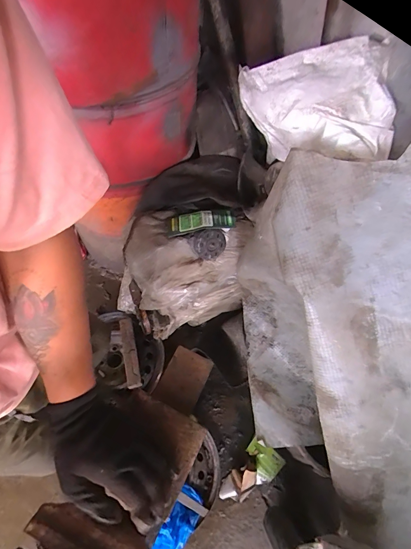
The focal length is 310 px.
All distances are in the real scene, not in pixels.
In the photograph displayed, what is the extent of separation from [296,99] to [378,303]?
52.1 centimetres

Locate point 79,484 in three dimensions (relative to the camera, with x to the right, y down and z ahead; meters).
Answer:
(-0.136, 0.227, 0.338)

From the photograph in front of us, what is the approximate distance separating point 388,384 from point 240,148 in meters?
0.910

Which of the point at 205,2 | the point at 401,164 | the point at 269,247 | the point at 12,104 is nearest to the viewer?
the point at 12,104

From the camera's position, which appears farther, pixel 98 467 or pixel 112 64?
pixel 112 64

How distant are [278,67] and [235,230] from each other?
18.97 inches

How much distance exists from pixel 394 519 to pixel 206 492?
54.4 centimetres

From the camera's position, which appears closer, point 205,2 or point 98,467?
point 98,467

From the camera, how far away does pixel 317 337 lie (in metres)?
0.702

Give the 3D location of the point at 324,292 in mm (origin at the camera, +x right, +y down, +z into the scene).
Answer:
(261, 38, 684)

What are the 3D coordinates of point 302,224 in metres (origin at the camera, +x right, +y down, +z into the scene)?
(0.208, -0.107, 0.669)

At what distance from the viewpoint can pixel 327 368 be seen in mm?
725

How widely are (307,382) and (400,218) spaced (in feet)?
2.077

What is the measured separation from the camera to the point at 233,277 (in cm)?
114.5

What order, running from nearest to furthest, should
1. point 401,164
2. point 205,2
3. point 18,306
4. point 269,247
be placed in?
point 18,306 < point 401,164 < point 269,247 < point 205,2

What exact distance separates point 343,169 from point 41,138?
595 millimetres

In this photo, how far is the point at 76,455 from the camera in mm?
346

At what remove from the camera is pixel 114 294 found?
150.6 cm

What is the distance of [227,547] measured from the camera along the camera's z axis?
108.2 centimetres

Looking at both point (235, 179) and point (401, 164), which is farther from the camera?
point (235, 179)

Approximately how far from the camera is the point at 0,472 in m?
0.543

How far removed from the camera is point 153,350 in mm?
1249

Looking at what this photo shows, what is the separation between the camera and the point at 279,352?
1.110 m
